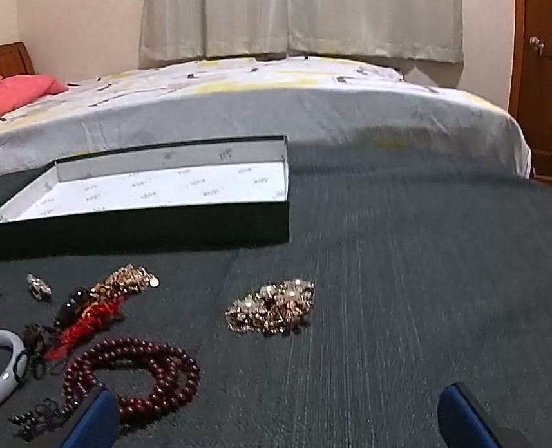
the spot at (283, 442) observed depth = 154 mm
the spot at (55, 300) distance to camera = 256 mm
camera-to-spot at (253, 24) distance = 1833 mm
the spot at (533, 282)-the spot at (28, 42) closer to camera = The spot at (533, 282)
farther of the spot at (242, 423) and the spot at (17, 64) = The spot at (17, 64)
